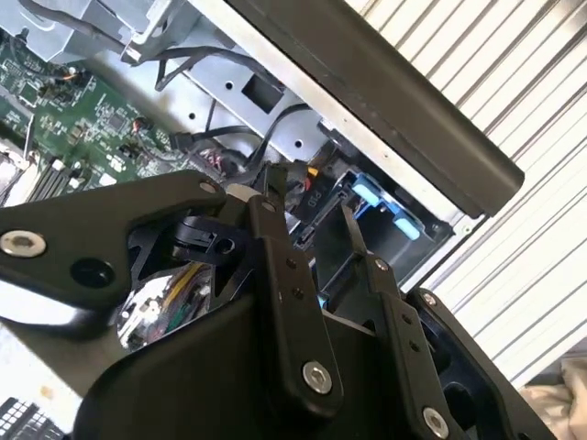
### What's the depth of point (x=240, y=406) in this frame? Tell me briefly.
Looks like 6.1 centimeters.

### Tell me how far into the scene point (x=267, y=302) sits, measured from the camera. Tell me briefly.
7.8 centimeters from the camera.

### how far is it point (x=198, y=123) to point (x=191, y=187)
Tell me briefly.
roughly 25.7 centimeters

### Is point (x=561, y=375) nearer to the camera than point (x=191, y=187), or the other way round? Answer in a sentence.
Pretty sure it's point (x=191, y=187).

